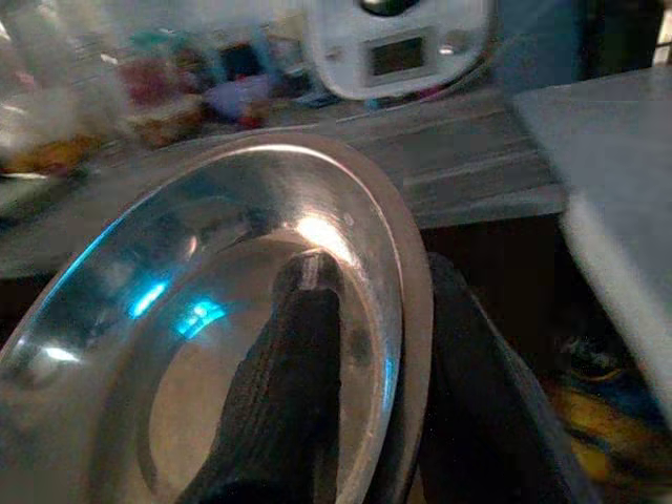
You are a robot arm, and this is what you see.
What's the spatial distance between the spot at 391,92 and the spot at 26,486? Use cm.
58.1
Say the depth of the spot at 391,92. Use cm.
60.3
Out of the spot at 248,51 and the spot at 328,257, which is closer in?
spot at 328,257
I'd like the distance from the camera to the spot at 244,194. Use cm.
15.6
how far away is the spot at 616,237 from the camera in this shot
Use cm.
23.5
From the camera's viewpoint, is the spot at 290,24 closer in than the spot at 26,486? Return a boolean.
false
